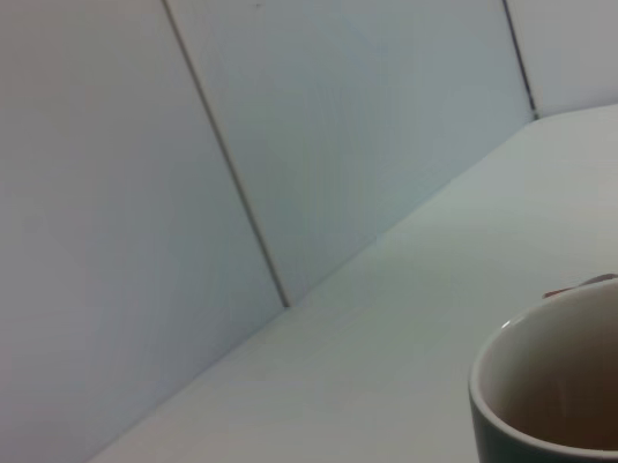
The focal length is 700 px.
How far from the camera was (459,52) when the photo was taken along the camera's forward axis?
0.692 m

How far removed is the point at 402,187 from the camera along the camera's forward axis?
2.046 feet

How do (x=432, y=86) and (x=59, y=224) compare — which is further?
(x=432, y=86)

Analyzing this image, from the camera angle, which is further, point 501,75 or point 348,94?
point 501,75

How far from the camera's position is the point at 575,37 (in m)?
0.729

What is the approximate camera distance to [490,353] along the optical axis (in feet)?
0.613

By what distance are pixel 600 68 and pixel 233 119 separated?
0.430 metres

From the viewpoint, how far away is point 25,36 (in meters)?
0.396

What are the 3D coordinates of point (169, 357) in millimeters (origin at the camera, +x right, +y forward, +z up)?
(-90, 455, -81)

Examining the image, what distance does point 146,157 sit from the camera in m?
0.446

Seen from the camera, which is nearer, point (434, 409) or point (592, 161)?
point (434, 409)

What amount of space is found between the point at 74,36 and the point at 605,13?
0.527 metres

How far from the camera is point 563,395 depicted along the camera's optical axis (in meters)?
0.197

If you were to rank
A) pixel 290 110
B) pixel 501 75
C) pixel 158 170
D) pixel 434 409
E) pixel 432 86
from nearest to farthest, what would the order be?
pixel 434 409 < pixel 158 170 < pixel 290 110 < pixel 432 86 < pixel 501 75

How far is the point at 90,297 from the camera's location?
16.49 inches

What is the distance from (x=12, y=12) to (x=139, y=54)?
8.0 centimetres

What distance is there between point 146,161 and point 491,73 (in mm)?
425

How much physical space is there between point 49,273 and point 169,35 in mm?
173

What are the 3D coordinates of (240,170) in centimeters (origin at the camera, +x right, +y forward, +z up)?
(-4.8, 49.8, 4.4)

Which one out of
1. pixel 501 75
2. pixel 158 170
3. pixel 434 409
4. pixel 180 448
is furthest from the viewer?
pixel 501 75

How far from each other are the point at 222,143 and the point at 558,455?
37.7 centimetres

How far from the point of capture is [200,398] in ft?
1.442

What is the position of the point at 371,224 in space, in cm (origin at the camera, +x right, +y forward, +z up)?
(5.3, 59.3, 0.6)
